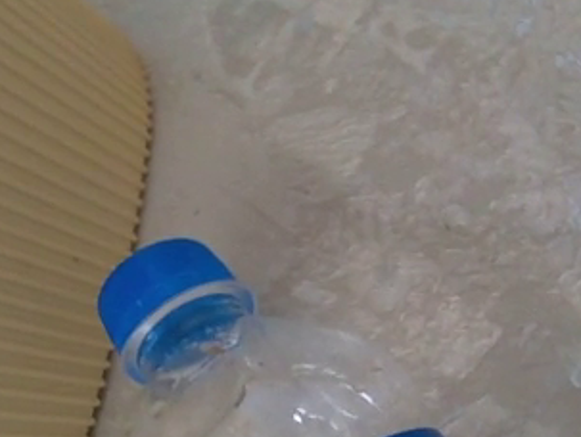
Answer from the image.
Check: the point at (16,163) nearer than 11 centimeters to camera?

No.

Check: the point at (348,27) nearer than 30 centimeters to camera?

Yes.

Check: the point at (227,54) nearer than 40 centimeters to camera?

Yes.

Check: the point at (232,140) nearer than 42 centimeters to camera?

Yes.

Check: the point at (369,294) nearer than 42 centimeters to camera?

Yes.

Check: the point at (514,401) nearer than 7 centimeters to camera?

No.

